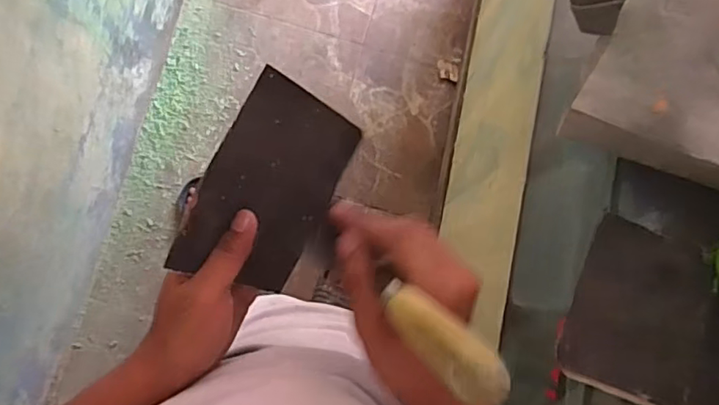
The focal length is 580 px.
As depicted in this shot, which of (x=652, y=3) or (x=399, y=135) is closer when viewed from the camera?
(x=652, y=3)

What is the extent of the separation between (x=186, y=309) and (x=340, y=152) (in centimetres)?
15.2

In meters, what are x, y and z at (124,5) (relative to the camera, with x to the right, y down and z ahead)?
(-0.466, -0.390, 1.142)

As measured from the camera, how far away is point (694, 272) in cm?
49.0

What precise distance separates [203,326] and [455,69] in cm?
122.9

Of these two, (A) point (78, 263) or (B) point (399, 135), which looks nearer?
(A) point (78, 263)

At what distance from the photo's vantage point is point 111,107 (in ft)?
3.976

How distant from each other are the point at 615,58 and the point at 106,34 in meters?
0.956

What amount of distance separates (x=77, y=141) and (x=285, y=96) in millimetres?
889

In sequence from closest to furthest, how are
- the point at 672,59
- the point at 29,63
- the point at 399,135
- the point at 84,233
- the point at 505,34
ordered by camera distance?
the point at 672,59
the point at 29,63
the point at 505,34
the point at 84,233
the point at 399,135

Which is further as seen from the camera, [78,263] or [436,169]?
[436,169]

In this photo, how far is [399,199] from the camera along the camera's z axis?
146.8 centimetres

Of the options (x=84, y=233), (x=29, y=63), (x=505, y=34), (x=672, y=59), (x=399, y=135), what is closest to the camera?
(x=672, y=59)

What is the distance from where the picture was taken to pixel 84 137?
1.125 meters

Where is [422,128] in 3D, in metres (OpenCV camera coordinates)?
(0.160, -0.188, 1.469)

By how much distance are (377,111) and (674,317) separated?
1.055 meters

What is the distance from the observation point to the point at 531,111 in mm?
780

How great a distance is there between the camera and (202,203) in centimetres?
35.6

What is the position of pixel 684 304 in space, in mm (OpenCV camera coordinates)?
(274, 86, 488)

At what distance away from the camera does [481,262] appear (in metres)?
0.886

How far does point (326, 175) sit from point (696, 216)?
1.055 feet

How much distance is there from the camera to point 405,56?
1.480 metres

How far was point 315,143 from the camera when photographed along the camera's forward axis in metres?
0.402
